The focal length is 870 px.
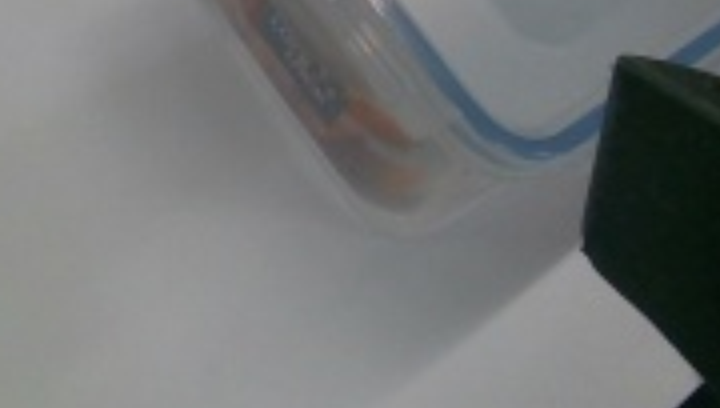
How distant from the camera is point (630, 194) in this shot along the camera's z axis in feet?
0.339

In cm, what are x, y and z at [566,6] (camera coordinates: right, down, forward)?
(4.6, -4.5, 20.7)

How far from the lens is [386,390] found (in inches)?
9.00

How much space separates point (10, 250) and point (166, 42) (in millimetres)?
76

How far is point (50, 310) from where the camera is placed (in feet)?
0.652

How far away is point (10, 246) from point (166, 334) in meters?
0.043

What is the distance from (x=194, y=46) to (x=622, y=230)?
165mm

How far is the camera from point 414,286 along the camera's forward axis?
0.244 metres

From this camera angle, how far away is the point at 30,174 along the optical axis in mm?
208

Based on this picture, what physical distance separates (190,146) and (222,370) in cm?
6.0

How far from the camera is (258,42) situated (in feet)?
0.777

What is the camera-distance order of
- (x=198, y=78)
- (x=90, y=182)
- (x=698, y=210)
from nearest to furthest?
(x=698, y=210), (x=90, y=182), (x=198, y=78)

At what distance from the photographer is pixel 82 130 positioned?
219 millimetres

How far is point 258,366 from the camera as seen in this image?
21.6 cm

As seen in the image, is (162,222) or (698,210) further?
(162,222)

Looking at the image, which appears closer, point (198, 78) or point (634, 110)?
point (634, 110)

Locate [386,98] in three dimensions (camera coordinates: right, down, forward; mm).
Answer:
(5, -24, 198)

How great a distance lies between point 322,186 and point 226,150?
0.029m

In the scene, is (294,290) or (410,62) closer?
(410,62)

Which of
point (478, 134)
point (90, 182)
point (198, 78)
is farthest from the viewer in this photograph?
point (198, 78)

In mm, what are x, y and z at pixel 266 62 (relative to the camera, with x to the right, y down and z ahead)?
(-26, -40, 240)

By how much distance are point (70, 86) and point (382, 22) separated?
8.9cm

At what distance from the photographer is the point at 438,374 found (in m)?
0.237
